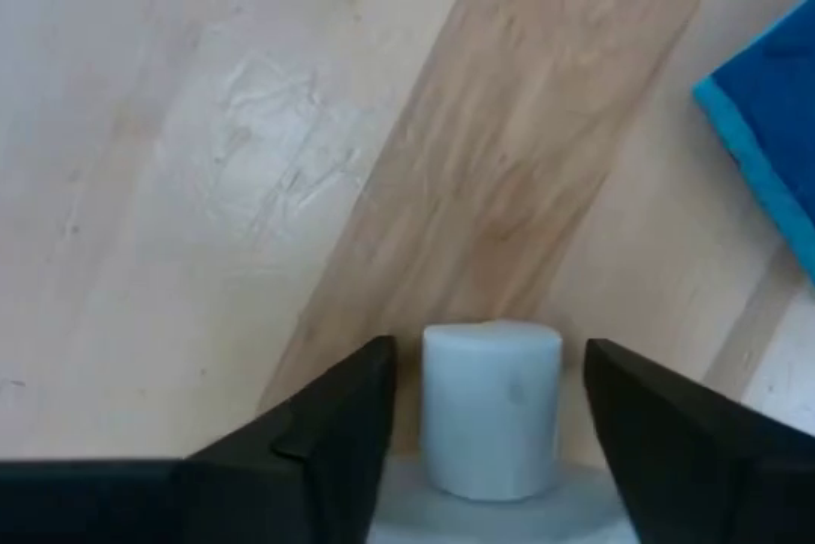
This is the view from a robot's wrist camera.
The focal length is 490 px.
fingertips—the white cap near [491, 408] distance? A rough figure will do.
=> 0.02 m
